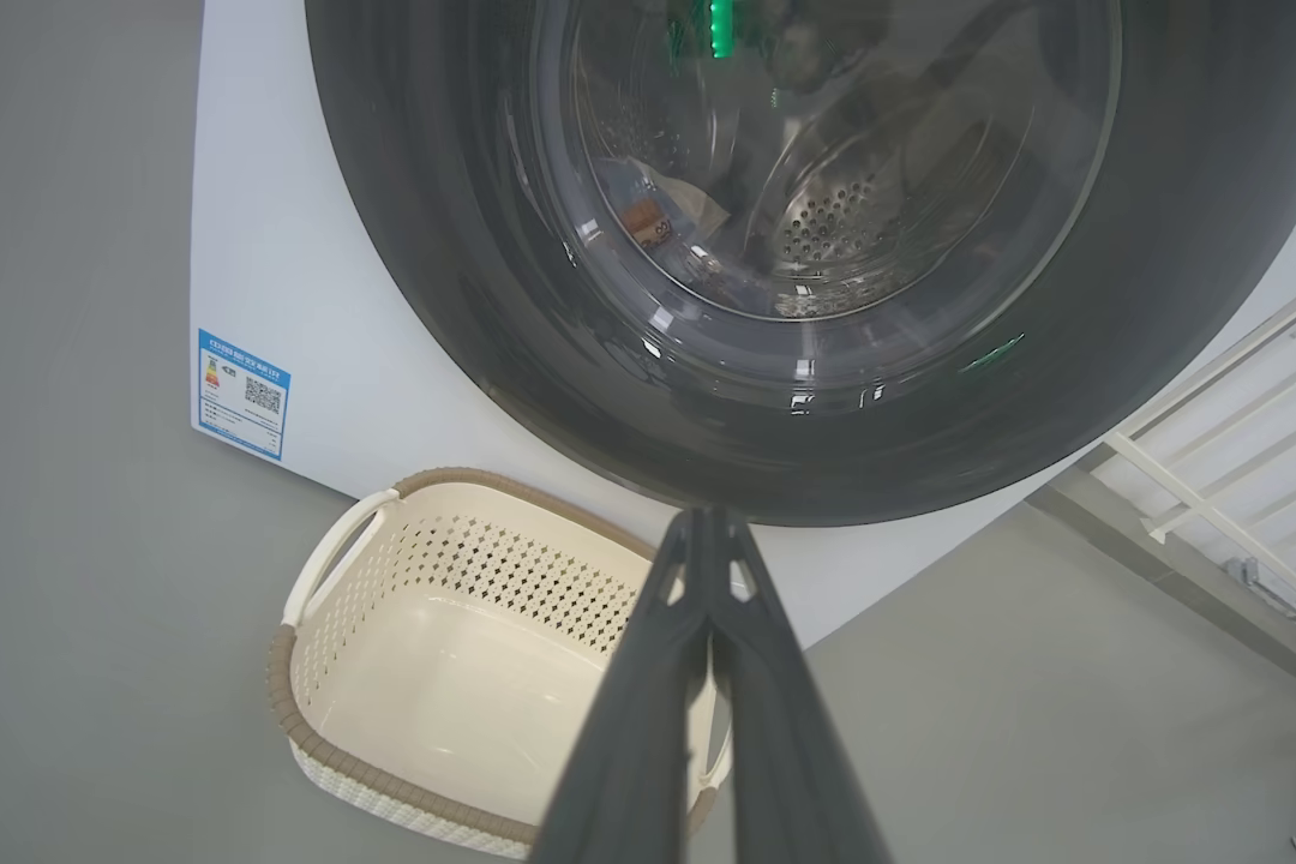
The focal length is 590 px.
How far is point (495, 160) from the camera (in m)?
0.294
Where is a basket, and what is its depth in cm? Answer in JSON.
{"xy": [444, 646], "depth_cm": 48.1}
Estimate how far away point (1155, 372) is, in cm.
31.1
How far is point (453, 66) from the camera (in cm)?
26.2
